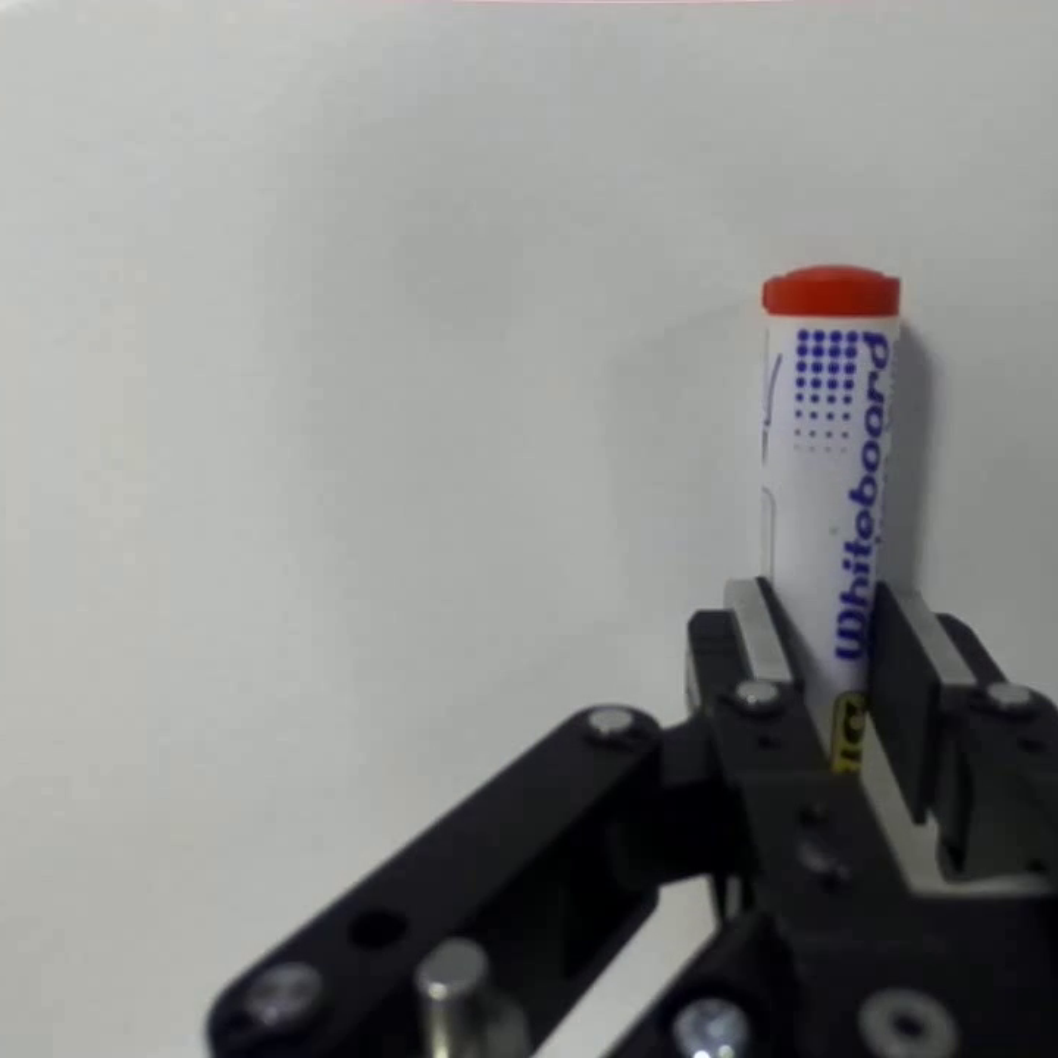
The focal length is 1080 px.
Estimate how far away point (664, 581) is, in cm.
18.6
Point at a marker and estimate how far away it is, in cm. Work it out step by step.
Location: (833, 306)
Endpoints: (762, 517), (882, 519)
Apparent size = √((882 − 762)² + (519 − 517)²) = 120 px
Actual size ≈ 1.8 cm
Distance = focal length × actual size ÷ apparent size = 1080 × 1.8 ÷ 120 = 16.2 cm
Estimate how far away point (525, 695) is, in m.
0.19
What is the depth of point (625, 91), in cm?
16.9
